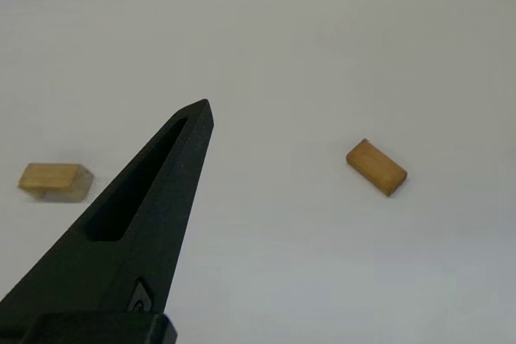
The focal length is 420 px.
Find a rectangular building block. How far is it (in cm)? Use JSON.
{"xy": [377, 166], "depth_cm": 43.6}
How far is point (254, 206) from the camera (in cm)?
43.4
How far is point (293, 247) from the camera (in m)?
0.410
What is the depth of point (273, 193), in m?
0.442
